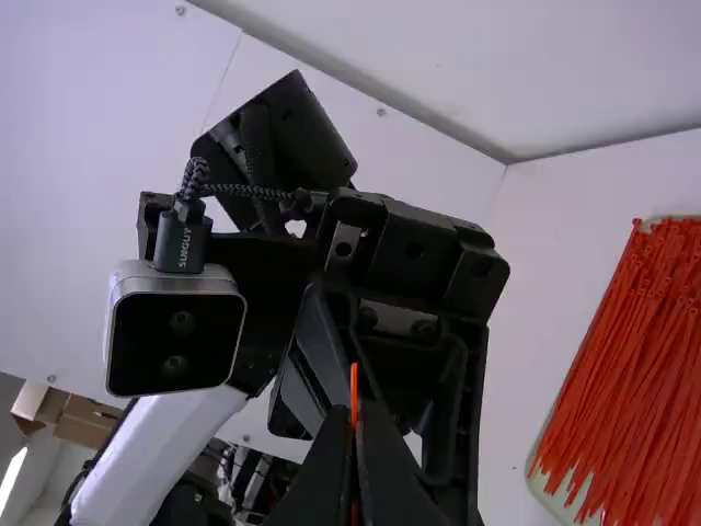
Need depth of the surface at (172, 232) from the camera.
0.137 m.
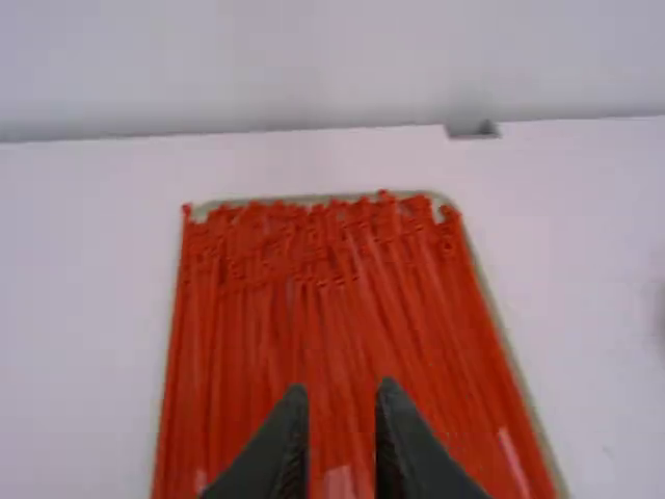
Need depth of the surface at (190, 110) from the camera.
0.463 m.
